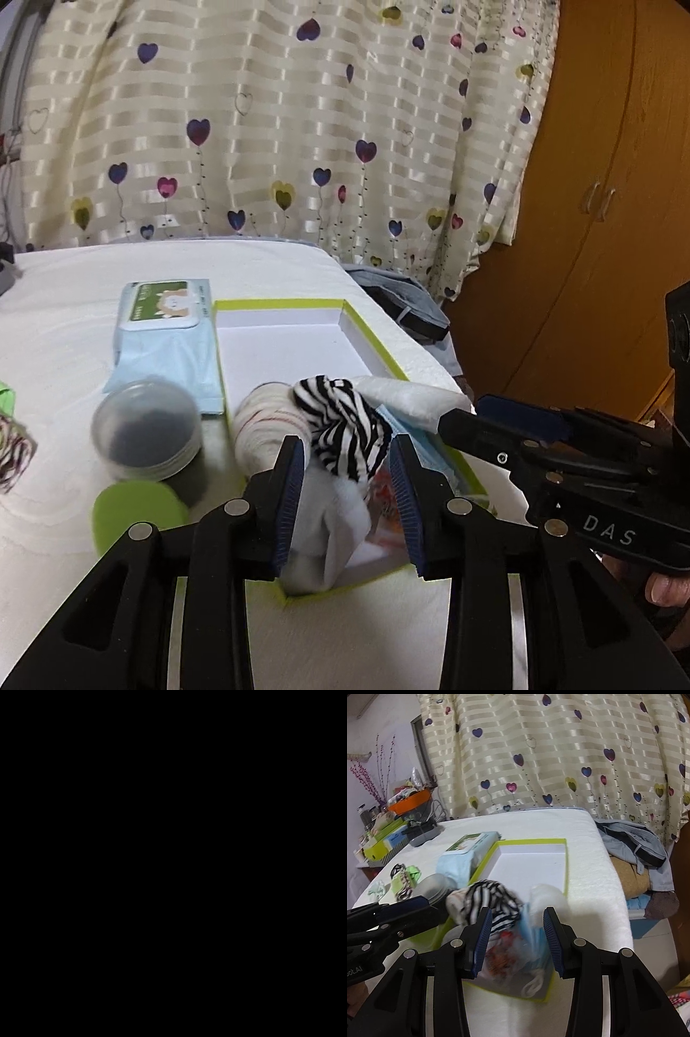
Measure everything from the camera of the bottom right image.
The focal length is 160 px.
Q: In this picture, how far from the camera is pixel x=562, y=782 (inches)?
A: 25.8
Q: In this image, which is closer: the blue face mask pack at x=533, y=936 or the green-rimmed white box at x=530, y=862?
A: blue face mask pack
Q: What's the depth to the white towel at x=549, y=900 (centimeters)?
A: 18.0
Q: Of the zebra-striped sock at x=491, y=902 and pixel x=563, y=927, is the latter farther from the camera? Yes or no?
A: No
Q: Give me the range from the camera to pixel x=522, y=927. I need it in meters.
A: 0.173
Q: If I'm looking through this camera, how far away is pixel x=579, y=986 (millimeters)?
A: 48
